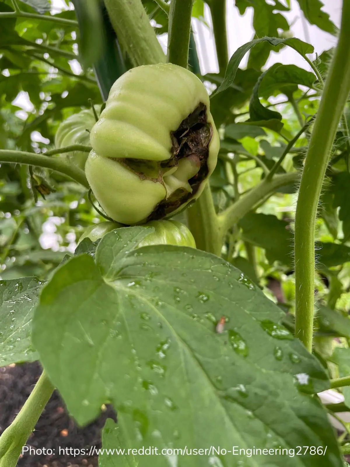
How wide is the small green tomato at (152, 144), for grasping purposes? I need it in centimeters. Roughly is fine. 7
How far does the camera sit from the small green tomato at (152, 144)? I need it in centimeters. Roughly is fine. 19
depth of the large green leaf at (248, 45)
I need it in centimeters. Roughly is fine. 20
